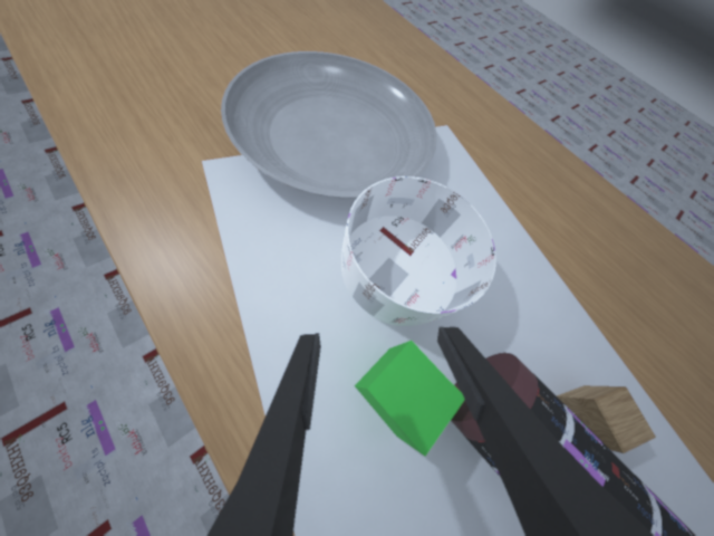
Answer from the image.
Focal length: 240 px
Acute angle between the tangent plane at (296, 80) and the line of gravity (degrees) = 58
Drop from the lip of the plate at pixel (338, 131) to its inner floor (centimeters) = 3.1
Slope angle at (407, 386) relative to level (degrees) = 0
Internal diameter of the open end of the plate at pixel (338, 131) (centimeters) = 23.8
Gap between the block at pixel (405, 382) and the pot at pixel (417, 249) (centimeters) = 1.9
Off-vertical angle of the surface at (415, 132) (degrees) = 54
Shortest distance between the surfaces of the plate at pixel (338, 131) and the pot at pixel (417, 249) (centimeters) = 0.5
